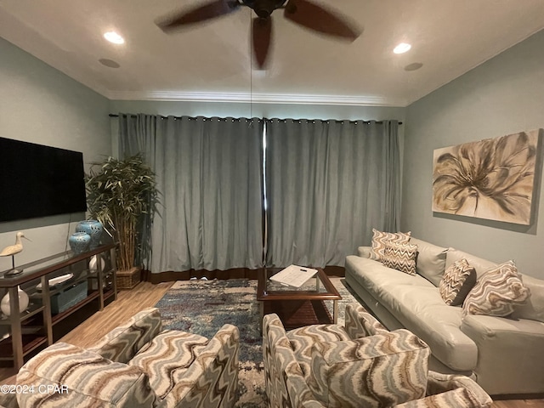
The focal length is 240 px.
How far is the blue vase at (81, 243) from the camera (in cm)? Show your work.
Edges: (78, 232), (78, 254)
True span: about 23.0 cm
Apparent span = 254 - 232 = 22 px
Depth = focal length * true span / apparent span = 240 * 23.0 / 22 = 250.9 cm
